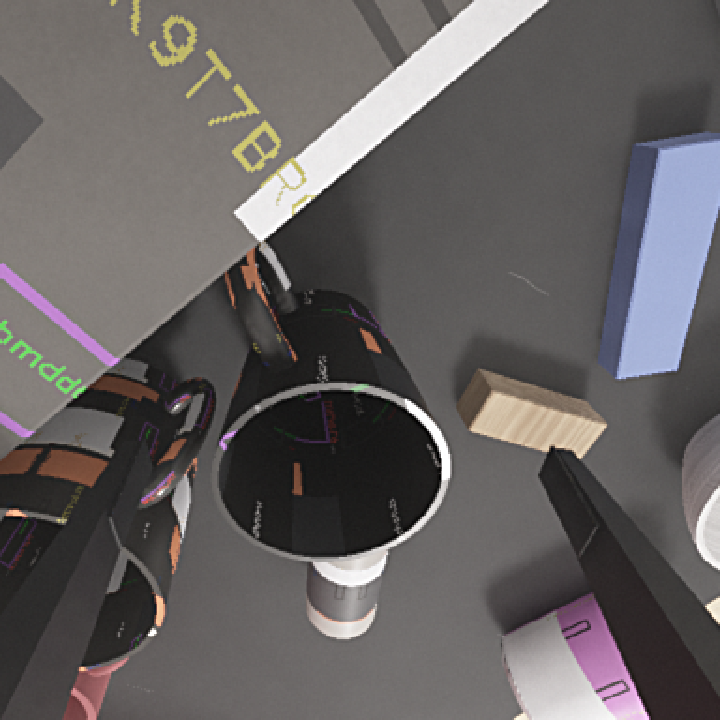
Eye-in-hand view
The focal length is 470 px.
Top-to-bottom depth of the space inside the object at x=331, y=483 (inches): 3.6
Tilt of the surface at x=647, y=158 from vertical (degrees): 1
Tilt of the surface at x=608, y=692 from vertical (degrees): 49
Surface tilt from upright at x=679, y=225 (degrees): 90
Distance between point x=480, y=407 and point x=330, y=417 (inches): 3.0
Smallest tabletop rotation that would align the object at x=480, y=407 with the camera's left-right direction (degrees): 22
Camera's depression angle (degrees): 60
